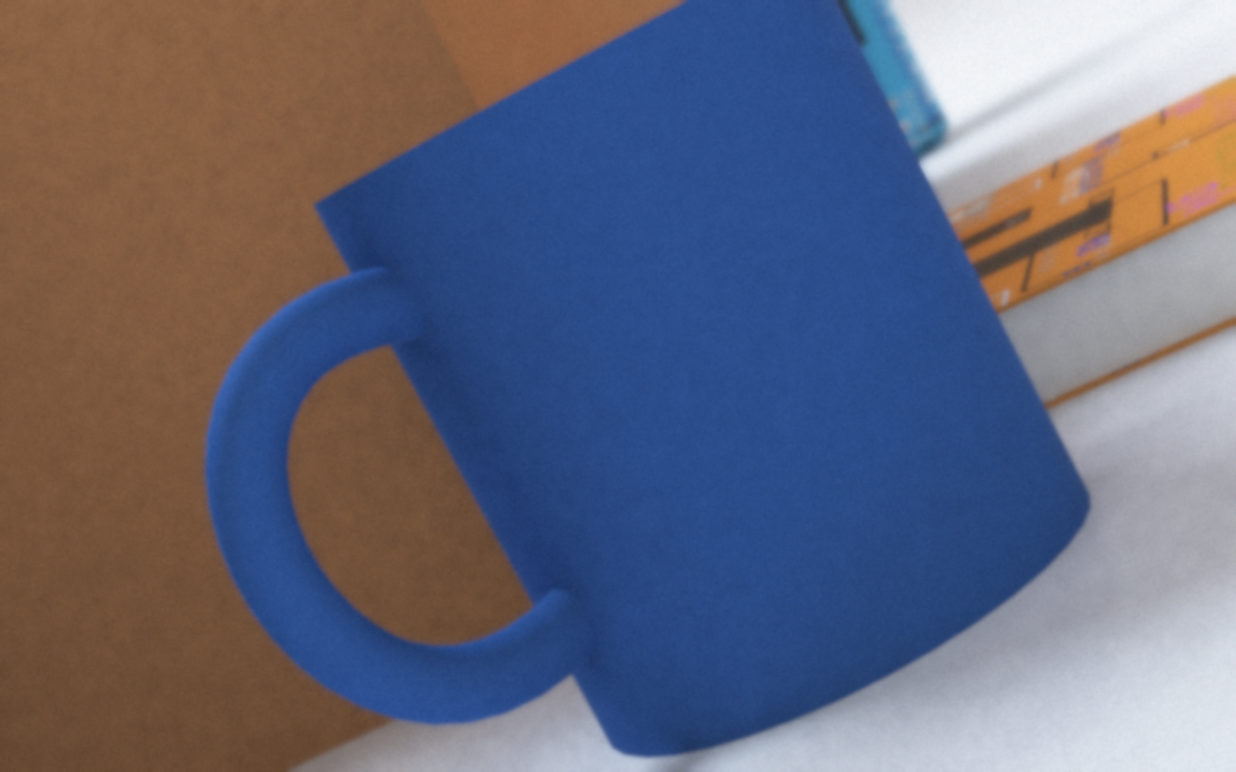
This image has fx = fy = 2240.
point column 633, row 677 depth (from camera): 287 mm
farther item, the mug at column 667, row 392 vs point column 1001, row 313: Point column 1001, row 313
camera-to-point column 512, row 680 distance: 281 mm
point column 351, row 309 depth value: 277 mm
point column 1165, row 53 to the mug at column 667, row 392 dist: 531 mm
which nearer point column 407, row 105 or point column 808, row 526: Point column 808, row 526
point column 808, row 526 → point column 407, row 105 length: 126 mm
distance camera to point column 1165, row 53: 757 mm
